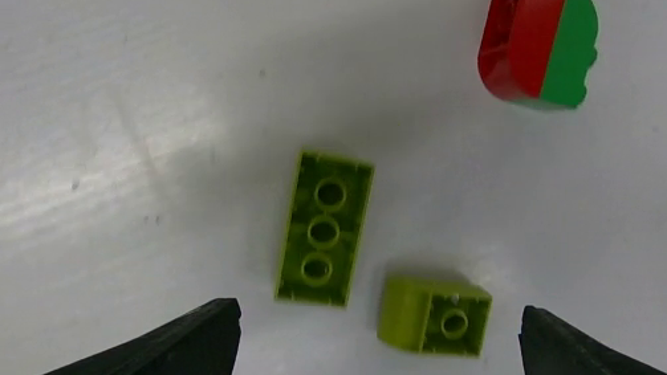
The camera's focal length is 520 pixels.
How far does the camera sit from the yellow-green lego at 334,183 in centimetres? Roughly is fine.
Around 22 centimeters.

Estimate the actual length of the yellow-green lego at 334,183. Report lengths in centimetres. Roughly is fine.
Around 6 centimeters.

What width must the gripper clear to close on the yellow-green lego at 334,183 in centimetres? Roughly is fine.
Around 3 centimeters.

